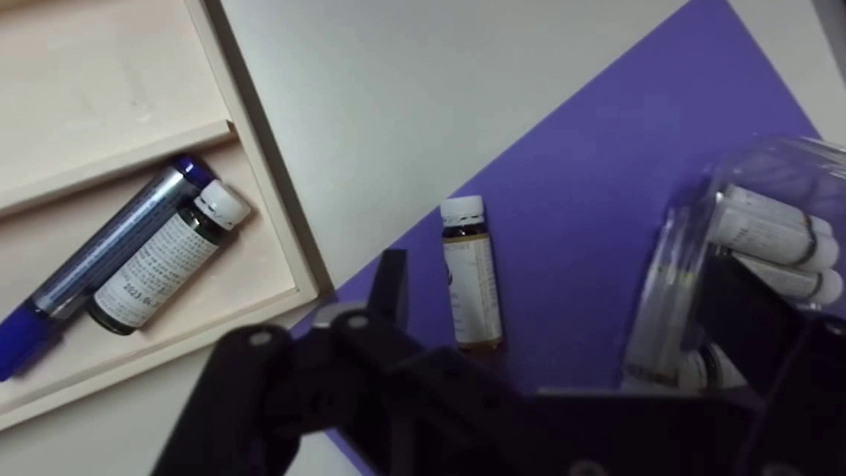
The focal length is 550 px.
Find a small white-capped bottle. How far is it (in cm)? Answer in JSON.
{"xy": [471, 283], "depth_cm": 27.1}
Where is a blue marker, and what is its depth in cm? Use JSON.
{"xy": [95, 245], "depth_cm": 24.0}
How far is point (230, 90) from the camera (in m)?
0.25
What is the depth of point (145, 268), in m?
0.24
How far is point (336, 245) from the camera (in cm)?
27.8
